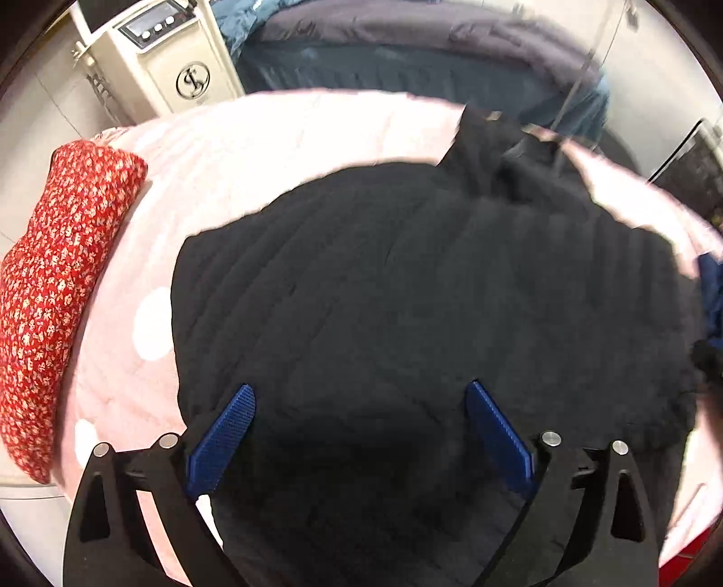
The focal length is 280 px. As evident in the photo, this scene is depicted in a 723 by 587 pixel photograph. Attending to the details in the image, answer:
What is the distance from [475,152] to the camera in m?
0.191

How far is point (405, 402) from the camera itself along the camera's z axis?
110 millimetres

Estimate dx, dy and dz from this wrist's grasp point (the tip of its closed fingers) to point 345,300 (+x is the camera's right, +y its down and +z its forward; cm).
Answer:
(-0.7, -3.7, 0.2)

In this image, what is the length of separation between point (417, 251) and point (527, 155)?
0.154 m

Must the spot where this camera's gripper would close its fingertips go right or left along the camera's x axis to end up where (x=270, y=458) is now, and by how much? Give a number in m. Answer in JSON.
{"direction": "left", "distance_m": 0.039}

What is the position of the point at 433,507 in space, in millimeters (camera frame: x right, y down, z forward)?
(31, 85, 90)

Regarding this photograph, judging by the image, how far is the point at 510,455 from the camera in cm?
6.8

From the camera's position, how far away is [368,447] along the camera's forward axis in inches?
4.11

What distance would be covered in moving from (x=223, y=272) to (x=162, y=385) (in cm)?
13.6

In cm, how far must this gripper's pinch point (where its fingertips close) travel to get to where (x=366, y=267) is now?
5.3

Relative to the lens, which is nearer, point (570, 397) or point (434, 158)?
point (570, 397)

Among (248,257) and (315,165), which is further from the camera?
(315,165)

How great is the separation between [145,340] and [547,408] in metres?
0.306

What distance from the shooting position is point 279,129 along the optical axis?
275 millimetres

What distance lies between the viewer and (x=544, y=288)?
0.124 m

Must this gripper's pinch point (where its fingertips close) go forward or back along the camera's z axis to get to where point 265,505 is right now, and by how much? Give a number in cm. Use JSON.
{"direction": "back", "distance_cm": 3.5}

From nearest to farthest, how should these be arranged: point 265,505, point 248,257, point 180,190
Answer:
point 265,505 → point 248,257 → point 180,190

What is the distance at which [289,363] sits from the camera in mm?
122

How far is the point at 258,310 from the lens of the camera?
134 mm

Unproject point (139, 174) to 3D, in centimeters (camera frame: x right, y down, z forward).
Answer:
(-28.0, -16.4, 24.0)

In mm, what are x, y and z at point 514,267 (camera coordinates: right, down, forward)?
(82, -19, 130)

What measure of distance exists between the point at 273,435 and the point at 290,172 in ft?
0.777

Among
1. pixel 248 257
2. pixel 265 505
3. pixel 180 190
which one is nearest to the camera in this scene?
pixel 265 505

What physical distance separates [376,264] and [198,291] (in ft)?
0.351

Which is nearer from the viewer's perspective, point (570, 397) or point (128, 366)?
point (570, 397)

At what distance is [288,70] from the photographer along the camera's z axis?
0.756m

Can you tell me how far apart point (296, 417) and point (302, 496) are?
0.121 ft
